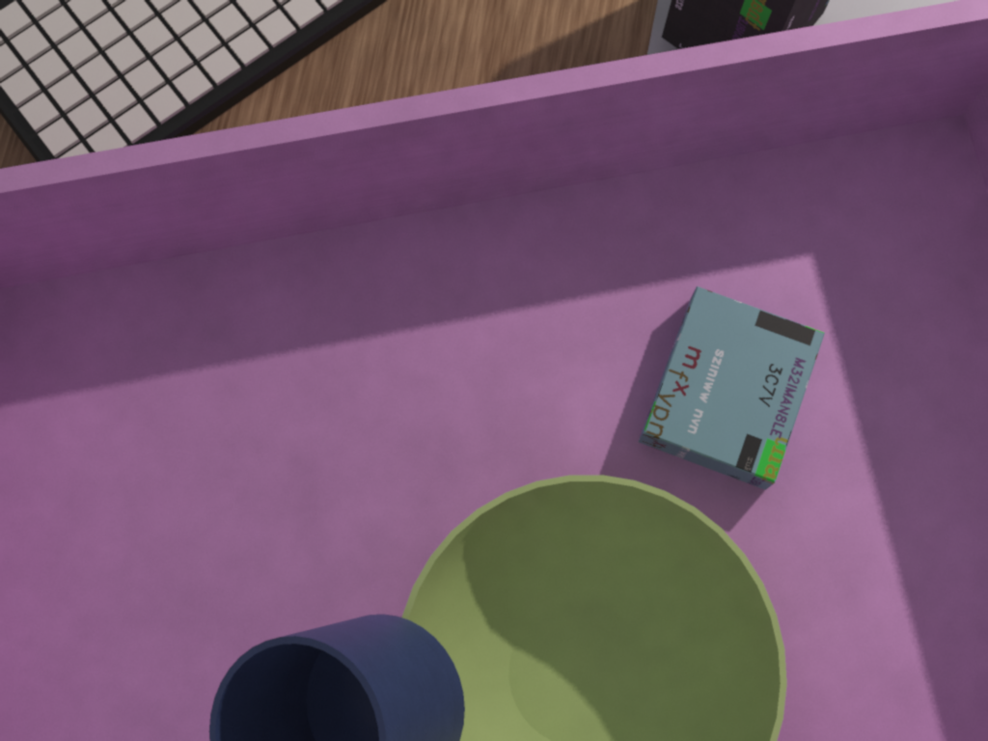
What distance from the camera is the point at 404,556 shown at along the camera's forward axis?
2.251 feet

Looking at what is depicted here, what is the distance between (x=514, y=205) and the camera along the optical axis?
736mm

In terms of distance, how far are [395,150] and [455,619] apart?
23.2 cm

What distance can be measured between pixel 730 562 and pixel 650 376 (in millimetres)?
122

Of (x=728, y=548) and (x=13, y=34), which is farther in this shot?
(x=13, y=34)

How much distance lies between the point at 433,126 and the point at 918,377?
0.29 meters

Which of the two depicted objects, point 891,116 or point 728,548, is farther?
point 891,116

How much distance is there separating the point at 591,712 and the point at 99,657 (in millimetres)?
249

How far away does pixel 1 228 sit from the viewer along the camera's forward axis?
0.65 meters

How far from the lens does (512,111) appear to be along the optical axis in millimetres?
633

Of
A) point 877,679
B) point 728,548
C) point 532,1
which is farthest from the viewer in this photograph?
point 532,1

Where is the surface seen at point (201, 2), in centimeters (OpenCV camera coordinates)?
(-16.5, -20.8, 75.1)

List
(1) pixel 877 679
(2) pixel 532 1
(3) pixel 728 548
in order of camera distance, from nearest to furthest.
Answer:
1. (3) pixel 728 548
2. (1) pixel 877 679
3. (2) pixel 532 1

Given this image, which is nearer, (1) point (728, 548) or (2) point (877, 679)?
(1) point (728, 548)

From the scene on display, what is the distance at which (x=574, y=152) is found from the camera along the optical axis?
69.6 cm

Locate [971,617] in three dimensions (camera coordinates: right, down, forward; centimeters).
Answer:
(24.4, 12.6, 68.2)

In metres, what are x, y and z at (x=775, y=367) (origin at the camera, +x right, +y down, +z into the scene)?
(0.146, -0.002, 0.689)

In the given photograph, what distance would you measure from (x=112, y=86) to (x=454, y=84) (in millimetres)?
190

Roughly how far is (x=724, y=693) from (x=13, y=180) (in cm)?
41.4

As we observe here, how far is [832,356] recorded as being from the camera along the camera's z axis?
716 millimetres

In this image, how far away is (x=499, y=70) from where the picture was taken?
29.95 inches

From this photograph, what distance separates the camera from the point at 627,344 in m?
0.72

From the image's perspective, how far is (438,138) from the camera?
0.65 meters
